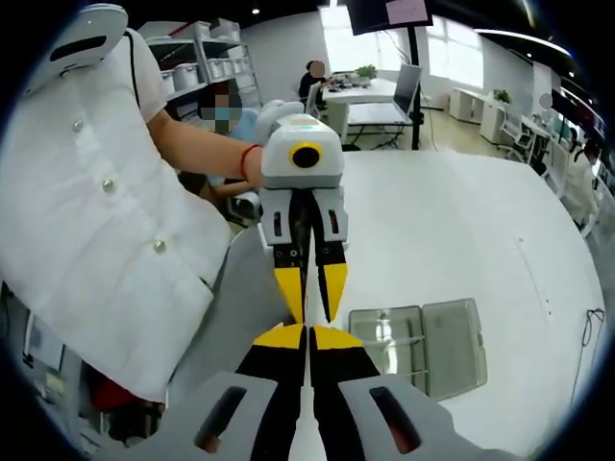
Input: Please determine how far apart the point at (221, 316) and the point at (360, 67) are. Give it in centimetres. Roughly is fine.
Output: 334 centimeters or so.
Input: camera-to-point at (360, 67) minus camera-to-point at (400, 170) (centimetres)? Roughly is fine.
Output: It's 158 centimeters deeper.
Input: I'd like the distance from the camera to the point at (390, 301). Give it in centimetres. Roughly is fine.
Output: Depth: 33 centimeters.
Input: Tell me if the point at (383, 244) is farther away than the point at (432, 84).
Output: no
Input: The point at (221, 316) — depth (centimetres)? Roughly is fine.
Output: Approximately 24 centimeters.
